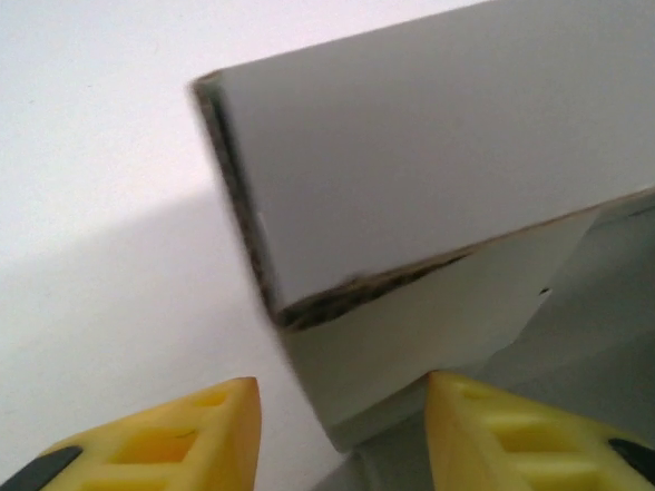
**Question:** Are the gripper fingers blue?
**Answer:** No, the gripper fingers are yellow.

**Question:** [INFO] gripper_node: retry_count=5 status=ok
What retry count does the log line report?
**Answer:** The log line reports a retry count of 5.

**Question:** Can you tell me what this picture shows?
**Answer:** Two yellow gripper fingers are near the corner of a white cardboard box with exposed brown edges, against a pale surface.

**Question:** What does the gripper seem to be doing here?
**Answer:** Reaching toward a cardboard box

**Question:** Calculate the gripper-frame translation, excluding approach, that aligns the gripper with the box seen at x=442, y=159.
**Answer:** right 0.014 metres, up 0.055 metres

